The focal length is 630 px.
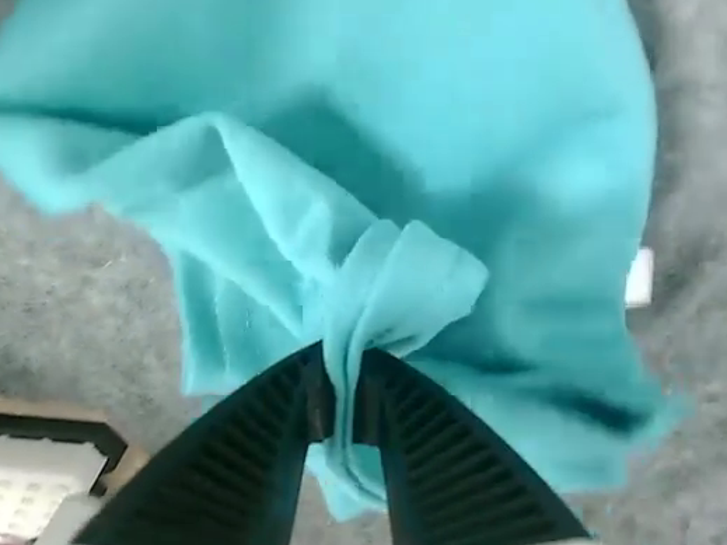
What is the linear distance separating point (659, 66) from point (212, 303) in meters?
0.125

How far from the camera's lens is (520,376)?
0.523 ft

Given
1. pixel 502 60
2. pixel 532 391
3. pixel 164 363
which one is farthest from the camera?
pixel 164 363

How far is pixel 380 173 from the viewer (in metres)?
0.146

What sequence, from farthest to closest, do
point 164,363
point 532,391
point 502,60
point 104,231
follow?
point 164,363, point 104,231, point 532,391, point 502,60

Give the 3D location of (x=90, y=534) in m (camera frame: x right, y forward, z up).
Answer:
(-0.034, 0.081, -0.032)

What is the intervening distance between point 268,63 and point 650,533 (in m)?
0.210

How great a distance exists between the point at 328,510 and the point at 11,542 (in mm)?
119

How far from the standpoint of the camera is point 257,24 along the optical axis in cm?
12.6

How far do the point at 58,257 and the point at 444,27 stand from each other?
5.25 inches

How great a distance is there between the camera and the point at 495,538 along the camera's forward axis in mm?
83

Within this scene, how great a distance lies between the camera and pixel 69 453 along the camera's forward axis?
0.231 meters

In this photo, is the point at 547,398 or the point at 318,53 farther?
the point at 547,398

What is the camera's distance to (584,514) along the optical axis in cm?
22.8

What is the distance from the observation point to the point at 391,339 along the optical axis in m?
0.139

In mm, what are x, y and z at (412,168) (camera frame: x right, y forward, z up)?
(11, 145, 24)

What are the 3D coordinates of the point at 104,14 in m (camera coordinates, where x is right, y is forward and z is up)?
(-0.049, 0.122, 0.049)

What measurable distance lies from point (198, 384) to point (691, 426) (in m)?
0.153

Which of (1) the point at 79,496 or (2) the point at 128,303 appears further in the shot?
(1) the point at 79,496

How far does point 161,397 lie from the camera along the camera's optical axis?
219 millimetres

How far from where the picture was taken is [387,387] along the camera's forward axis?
0.117 meters

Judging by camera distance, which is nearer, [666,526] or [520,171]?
[520,171]

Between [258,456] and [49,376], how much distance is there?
5.95 inches
